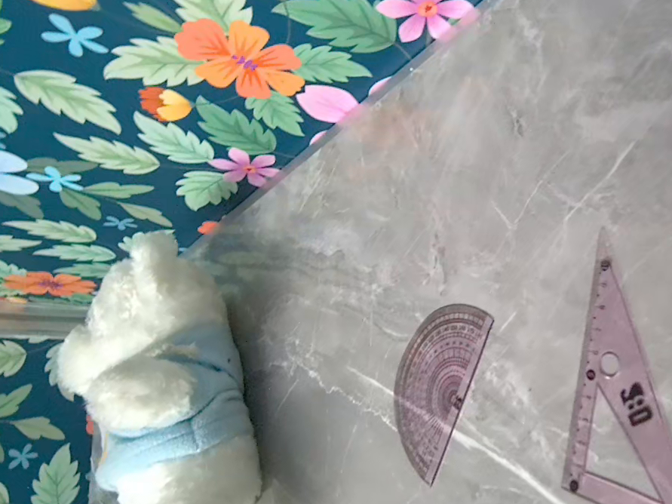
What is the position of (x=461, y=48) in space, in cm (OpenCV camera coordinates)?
(8.1, -12.3, 32.0)

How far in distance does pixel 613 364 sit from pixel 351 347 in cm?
20.1

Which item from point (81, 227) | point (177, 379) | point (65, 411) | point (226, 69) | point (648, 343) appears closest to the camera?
point (648, 343)

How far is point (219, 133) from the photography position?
1.587 ft

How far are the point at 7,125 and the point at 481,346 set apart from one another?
1.302ft

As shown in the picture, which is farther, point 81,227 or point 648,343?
point 81,227

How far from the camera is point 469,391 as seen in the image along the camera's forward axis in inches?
10.92

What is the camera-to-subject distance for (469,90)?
1.018ft

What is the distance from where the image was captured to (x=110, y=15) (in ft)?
1.21

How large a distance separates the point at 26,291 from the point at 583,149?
0.76 metres

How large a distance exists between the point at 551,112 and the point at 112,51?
0.29 meters

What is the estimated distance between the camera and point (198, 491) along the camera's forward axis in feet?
1.23

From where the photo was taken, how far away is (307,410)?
0.41 m

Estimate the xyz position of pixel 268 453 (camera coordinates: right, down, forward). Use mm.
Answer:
(-48, 152, 444)

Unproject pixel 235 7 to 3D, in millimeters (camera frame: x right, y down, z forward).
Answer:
(-56, -144, 357)

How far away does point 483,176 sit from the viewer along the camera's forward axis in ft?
0.96

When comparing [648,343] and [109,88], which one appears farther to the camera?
[109,88]

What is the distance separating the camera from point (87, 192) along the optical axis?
571mm

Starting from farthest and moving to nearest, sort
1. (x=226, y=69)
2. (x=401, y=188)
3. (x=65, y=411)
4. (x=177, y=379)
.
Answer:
1. (x=65, y=411)
2. (x=226, y=69)
3. (x=177, y=379)
4. (x=401, y=188)

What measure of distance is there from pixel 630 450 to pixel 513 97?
189 mm

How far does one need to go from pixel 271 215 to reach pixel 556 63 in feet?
0.98

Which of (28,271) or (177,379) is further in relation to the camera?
(28,271)

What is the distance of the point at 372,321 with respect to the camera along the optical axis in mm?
359
